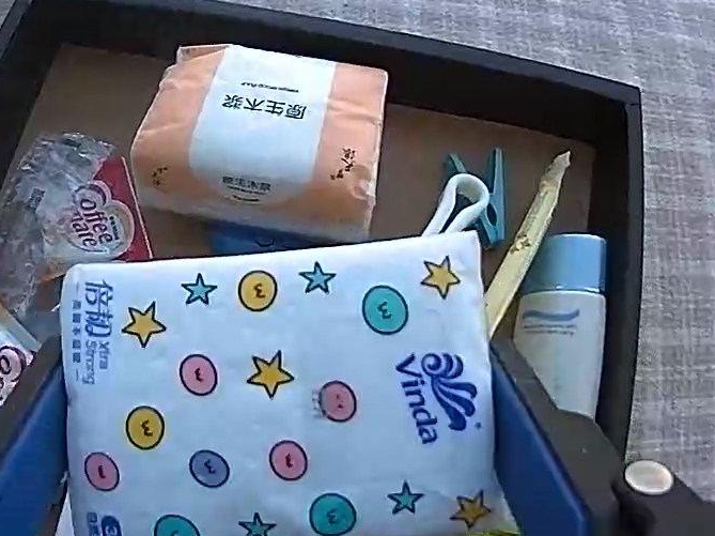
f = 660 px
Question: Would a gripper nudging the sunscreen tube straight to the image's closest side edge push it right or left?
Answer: right

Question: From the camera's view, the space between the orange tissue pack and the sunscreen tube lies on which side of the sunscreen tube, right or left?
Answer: left

